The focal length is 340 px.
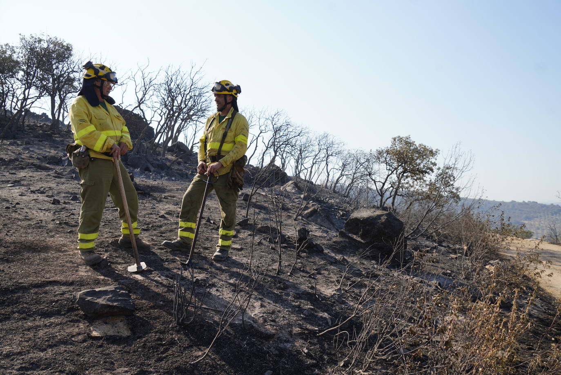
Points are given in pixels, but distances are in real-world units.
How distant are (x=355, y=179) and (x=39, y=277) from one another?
24.3m

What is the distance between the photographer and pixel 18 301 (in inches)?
93.6

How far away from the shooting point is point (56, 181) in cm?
735

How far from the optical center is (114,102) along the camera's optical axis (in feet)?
11.7

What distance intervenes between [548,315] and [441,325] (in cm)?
504

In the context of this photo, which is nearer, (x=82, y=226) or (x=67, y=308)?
(x=67, y=308)

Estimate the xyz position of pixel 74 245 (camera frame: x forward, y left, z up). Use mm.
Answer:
(3639, 2218, -623)

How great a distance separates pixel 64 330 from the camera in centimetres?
219

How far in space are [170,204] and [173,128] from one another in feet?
56.7

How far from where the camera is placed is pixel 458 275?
667 cm

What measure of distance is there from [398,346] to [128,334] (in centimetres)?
191

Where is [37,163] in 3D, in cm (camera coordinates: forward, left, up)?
(941, 678, 67)

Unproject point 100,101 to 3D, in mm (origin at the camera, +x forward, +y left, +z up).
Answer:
(3391, 1808, 860)

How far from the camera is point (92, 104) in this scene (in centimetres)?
327

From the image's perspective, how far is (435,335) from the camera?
2.96 m

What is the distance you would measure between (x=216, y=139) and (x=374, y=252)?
13.3ft

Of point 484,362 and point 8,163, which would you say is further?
point 8,163

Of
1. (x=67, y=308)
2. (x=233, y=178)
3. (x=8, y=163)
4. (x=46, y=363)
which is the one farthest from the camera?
(x=8, y=163)

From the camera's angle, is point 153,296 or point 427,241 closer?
point 153,296

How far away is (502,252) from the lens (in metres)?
12.8

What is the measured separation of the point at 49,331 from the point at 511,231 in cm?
1102

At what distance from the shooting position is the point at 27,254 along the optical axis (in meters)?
3.15

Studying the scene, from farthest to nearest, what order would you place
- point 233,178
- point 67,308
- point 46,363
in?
point 233,178
point 67,308
point 46,363
